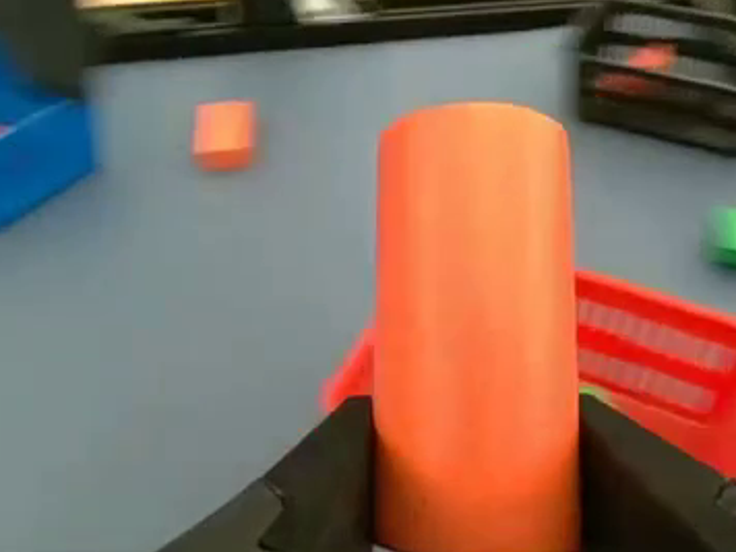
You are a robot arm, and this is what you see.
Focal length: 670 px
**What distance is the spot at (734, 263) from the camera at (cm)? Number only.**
35.6

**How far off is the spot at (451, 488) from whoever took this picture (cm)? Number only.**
8.7

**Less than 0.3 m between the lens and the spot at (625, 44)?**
No.

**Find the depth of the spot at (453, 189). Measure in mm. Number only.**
95

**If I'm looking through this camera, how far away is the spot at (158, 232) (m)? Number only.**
0.397

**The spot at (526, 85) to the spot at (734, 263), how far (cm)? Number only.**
22.5

